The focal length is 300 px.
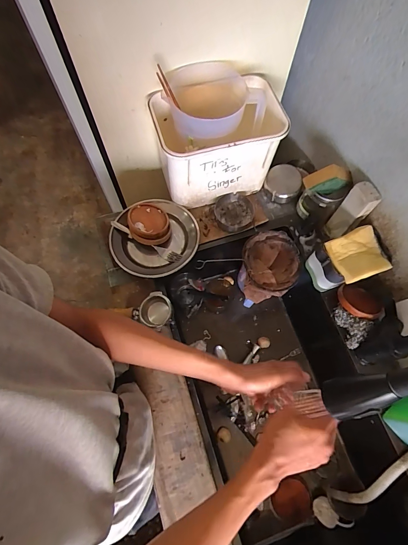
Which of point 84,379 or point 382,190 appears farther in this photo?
point 382,190

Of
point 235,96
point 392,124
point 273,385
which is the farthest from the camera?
point 235,96

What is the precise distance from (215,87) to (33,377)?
67.6 cm

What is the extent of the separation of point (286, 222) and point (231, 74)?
1.214ft

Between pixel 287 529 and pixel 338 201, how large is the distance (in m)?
0.804

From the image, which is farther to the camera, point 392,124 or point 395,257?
point 395,257

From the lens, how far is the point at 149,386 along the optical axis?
624 mm

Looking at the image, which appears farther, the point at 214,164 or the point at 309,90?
the point at 309,90

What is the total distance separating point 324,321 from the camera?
875mm

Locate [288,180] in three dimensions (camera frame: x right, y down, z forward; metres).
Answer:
(0.223, -0.244, 0.792)

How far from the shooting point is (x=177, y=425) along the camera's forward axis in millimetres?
606

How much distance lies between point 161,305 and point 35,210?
5.580 feet

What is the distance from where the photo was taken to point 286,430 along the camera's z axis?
0.441m

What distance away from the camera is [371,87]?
1.907 ft

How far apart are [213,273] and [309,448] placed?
0.577 meters

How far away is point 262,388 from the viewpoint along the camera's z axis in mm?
480

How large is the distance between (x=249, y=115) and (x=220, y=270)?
44.8 centimetres

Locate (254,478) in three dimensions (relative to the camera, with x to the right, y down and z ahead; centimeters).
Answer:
(7.0, 28.5, 41.7)

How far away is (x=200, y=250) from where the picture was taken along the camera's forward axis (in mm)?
750

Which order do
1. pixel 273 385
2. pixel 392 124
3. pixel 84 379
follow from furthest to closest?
pixel 392 124, pixel 273 385, pixel 84 379

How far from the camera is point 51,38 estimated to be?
1.721ft

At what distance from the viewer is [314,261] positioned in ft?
2.299

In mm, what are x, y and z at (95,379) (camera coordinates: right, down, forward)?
(-165, 163, 449)
